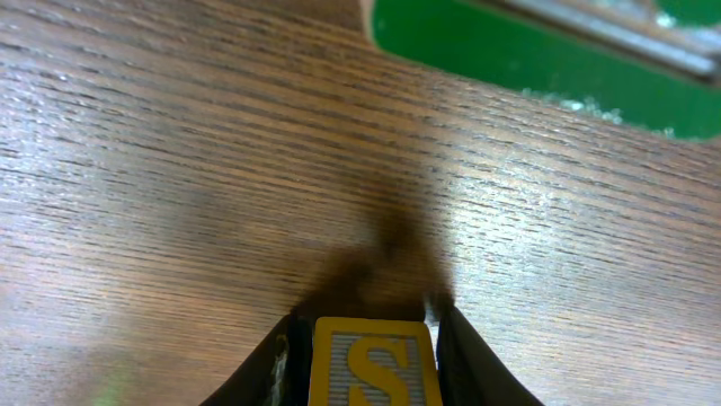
> Please verify whether the lens is less than 20 centimeters from pixel <465, 229>. Reply YES or NO.
YES
> i need the depth for pixel <239, 169>
7 centimeters
> Tell me the distance from the viewpoint to pixel <620, 345>.
11 centimeters
> How much is the distance from pixel <465, 229> to pixel <657, 258>?
5 centimeters
> Pixel <304, 128> and pixel <657, 258>: which is further from the camera?
pixel <657, 258>
> Pixel <648, 248> is how far from the camera?
8 centimeters
> how far away is pixel <399, 214> from the camera in this shot
7 centimeters
